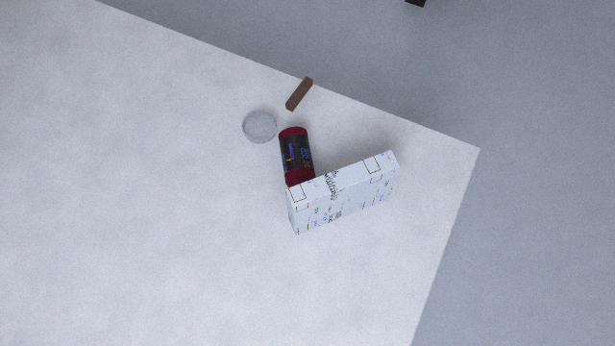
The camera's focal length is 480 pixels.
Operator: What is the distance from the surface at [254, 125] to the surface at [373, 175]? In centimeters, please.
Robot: 27.2 centimetres
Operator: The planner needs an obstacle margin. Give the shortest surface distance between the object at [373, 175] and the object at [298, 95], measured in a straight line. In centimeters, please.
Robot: 18.8 centimetres
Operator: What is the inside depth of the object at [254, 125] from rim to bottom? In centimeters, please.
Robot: 1.1 centimetres
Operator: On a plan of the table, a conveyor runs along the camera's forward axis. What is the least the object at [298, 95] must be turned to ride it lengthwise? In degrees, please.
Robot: 32 degrees
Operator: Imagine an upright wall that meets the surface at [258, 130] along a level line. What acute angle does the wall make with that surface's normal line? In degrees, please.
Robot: 0 degrees
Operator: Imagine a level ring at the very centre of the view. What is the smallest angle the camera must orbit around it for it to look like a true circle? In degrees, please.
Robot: 25 degrees
